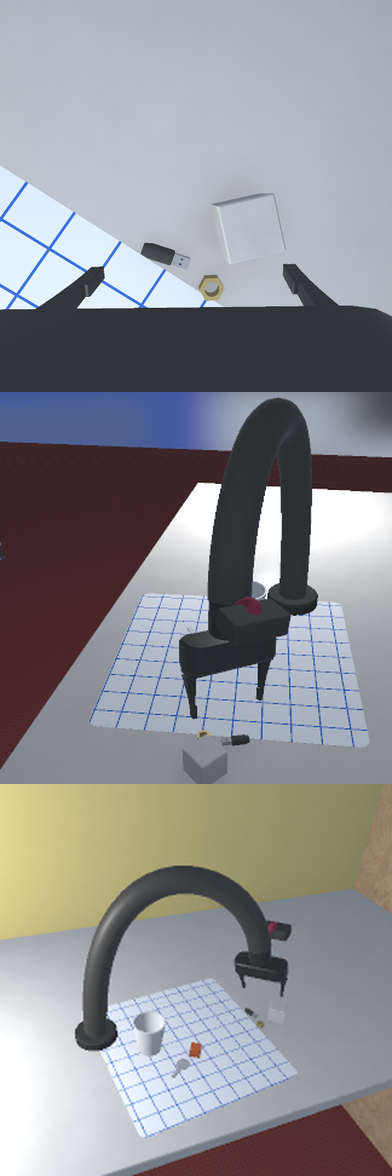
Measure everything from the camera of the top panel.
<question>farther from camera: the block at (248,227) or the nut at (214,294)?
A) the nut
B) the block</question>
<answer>A)</answer>
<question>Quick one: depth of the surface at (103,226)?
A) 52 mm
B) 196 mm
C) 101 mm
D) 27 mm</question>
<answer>B)</answer>
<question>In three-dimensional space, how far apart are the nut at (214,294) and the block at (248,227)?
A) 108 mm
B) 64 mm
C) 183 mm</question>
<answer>B)</answer>
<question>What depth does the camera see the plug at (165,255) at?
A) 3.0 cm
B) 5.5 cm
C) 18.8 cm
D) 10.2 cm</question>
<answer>C)</answer>
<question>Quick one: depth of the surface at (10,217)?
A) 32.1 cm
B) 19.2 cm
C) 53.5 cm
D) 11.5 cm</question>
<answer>B)</answer>
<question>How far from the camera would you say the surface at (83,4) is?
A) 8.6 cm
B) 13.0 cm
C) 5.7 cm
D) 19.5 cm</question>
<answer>D)</answer>
